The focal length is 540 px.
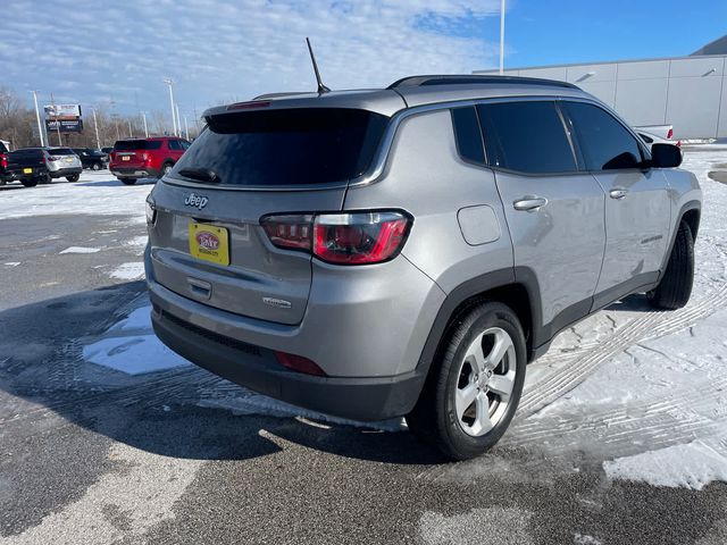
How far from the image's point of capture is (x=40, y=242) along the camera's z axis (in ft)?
30.3

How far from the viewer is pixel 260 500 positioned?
99.7 inches

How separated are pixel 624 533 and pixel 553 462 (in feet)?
1.70

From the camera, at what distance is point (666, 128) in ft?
71.5

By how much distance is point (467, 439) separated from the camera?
2684mm

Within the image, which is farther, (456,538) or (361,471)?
(361,471)

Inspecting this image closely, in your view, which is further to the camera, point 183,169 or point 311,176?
point 183,169

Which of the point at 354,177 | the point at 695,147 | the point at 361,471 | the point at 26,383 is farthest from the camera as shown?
the point at 695,147

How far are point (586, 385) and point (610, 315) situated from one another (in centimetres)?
155

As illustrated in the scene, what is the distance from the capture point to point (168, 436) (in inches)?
121

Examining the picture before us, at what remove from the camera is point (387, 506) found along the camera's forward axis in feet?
8.11

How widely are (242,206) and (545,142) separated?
1824mm

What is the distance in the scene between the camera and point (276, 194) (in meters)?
2.32

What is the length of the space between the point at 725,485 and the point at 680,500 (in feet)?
0.88

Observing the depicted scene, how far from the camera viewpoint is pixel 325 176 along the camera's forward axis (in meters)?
2.28

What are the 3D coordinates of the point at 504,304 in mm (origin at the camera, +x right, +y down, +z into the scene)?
(725, 166, 2795)

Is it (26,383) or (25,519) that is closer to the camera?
(25,519)

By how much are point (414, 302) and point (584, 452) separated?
54.0 inches

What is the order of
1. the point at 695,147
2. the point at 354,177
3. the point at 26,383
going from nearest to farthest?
1. the point at 354,177
2. the point at 26,383
3. the point at 695,147

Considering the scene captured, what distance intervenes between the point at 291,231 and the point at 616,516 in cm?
186

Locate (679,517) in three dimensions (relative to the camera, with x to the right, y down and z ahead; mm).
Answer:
(1362, 1054, 2346)

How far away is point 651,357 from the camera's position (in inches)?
154

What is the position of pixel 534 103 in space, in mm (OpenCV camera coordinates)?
(1004, -990, 3199)
